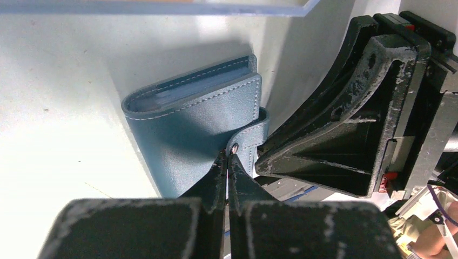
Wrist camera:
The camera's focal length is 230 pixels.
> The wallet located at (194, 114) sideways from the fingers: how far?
1.6 cm to the left
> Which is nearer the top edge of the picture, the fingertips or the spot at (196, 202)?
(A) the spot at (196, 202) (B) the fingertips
B
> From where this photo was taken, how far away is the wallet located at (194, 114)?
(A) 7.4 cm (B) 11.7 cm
B
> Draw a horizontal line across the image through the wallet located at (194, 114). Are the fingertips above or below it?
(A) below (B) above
A
